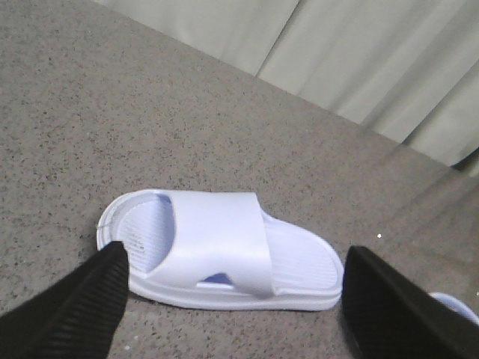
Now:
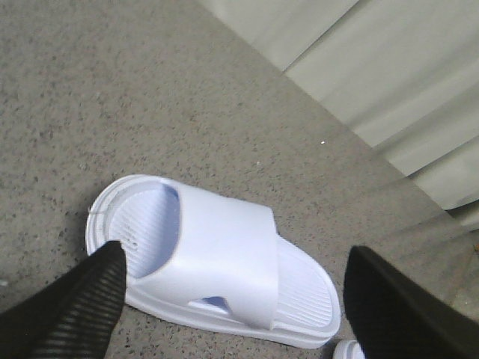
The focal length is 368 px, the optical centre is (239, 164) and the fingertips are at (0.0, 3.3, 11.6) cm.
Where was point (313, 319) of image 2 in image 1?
[318, 282]
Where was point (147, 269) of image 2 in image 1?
[155, 264]
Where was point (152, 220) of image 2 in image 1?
[153, 226]
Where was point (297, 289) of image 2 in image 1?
[299, 260]
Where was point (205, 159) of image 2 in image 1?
[194, 168]
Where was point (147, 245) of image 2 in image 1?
[152, 247]
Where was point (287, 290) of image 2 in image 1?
[289, 263]
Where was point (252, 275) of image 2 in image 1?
[245, 249]
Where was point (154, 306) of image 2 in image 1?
[169, 294]
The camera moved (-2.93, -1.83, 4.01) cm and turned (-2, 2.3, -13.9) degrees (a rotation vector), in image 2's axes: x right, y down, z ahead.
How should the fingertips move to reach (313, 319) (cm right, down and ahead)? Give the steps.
Match in image 1: (318, 282)
Lens distortion: small
Corrected for the turn = (318, 282) rotated by (2, -2.3, 13.9) degrees = (274, 281)
Shift in x = 274 - 313 = -39 px
Pixels from centre = 274 - 239 = 35 px
Depth = (focal length * move right - pixels from centre * move ahead) / shift = (368 * (-2.93) - 35 * 4.01) / (-39) = (-1078.24 - 140.35) / (-39) = -1218.59 / (-39) = 31.2 cm
Right of the camera = (x - centre x) * depth / focal length = (313 - 239) * 31.2 / 368 = 6.3 cm
Down from the camera = (y - centre y) * depth / focal length = (319 - 164) * 31.2 / 368 = 13.1 cm
Offset = (right, down, depth) - fingertips = (6.3, 13.1, 31.2) - (0.0, 3.3, 11.6) = (6.3, 9.8, 19.6) cm
Would the fingertips close on that exact spot? no
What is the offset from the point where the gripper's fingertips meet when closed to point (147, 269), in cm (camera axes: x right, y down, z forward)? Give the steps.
Match in image 1: (155, 264)
Lens distortion: small
Corrected for the turn = (155, 264) rotated by (2, -2.3, 13.9) degrees = (120, 227)
Shift in y = 227 - 269 = -42 px
Pixels from centre = 227 - 164 = 63 px
Depth = (focal length * move down - pixels from centre * move ahead) / shift = (368 * (-1.83) - 63 * 4.01) / (-42) = (-673.44 - 252.63) / (-42) = -926.07 / (-42) = 22.0 cm
Right of the camera = (x - centre x) * depth / focal length = (147 - 239) * 22.0 / 368 = -5.5 cm
Down from the camera = (y - centre y) * depth / focal length = (269 - 164) * 22.0 / 368 = 6.3 cm
Offset = (right, down, depth) - fingertips = (-5.5, 6.3, 22.0) - (0.0, 3.3, 11.6) = (-5.5, 3.0, 10.4) cm
Would the fingertips close on that exact spot? no
